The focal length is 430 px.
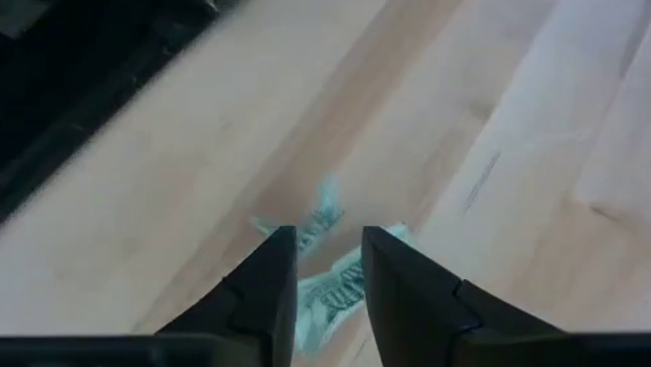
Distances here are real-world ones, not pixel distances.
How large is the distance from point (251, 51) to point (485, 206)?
0.434 feet

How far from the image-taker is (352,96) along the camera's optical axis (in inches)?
8.21

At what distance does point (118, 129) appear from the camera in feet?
0.626

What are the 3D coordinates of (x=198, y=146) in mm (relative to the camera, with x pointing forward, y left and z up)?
(191, 57, 16)

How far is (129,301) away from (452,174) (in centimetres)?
14.4

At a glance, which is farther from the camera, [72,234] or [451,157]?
[451,157]

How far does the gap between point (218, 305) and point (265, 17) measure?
0.190 metres

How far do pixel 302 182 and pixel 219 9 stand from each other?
96 millimetres

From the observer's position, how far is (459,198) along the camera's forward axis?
0.192m

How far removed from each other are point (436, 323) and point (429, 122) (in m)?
0.148

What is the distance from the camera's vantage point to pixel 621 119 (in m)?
0.216

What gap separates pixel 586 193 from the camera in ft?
0.651

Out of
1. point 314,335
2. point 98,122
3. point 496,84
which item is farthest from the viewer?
point 496,84

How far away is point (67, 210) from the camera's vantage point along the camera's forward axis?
0.571 ft

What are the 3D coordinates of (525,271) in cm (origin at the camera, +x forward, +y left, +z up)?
(18.2, -8.1, -3.6)

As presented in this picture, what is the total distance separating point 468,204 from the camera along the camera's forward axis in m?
0.191

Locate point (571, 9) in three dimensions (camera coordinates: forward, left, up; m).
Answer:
(0.243, -0.135, 0.095)

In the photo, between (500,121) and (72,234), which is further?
(500,121)

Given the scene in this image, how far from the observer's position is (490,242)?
0.185 meters

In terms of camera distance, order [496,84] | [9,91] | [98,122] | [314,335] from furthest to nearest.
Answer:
1. [9,91]
2. [496,84]
3. [98,122]
4. [314,335]

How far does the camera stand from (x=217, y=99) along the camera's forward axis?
0.661 ft

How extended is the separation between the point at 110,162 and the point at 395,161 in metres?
0.126
